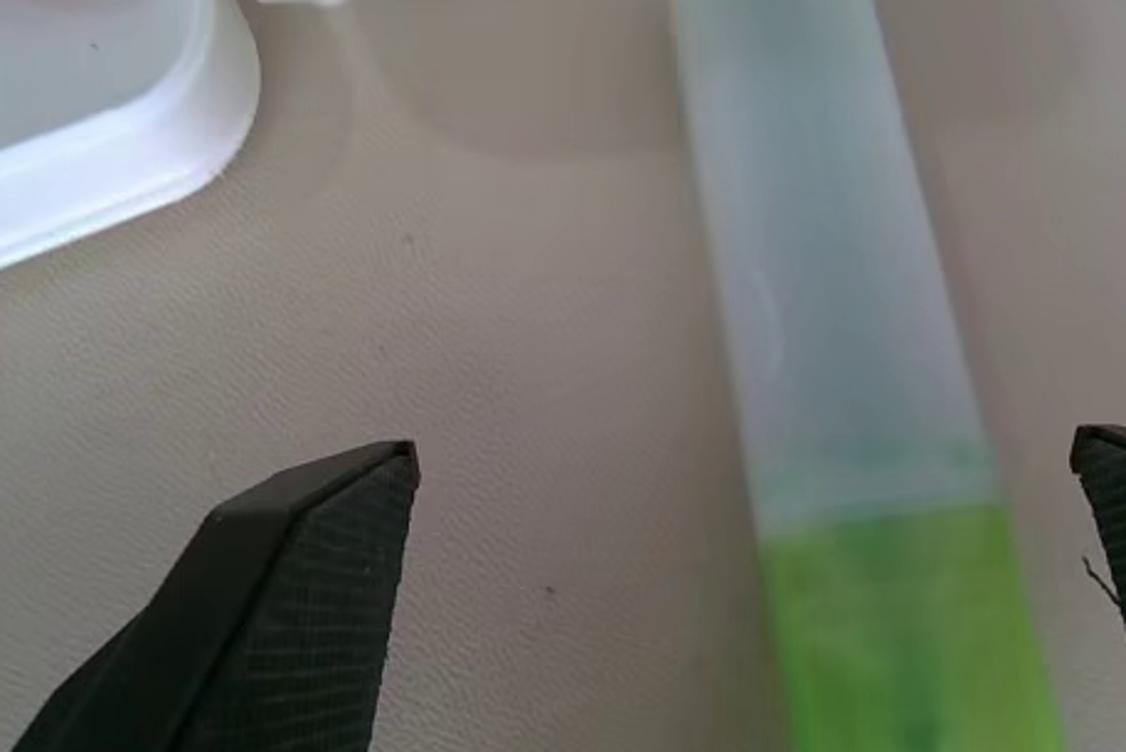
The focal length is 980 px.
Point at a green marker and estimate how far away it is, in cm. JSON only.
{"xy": [927, 733], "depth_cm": 9.4}
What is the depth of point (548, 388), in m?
0.121
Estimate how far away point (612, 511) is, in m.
0.114
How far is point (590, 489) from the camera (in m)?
0.116
